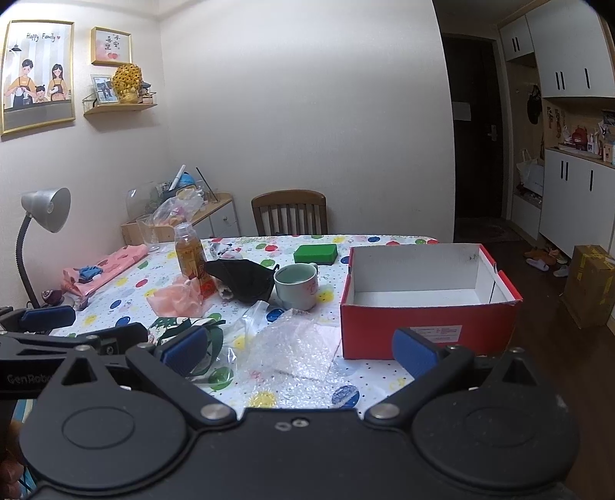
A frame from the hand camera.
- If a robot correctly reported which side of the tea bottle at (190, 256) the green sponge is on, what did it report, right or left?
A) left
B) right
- B
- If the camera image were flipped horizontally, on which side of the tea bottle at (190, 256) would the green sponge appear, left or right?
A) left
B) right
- A
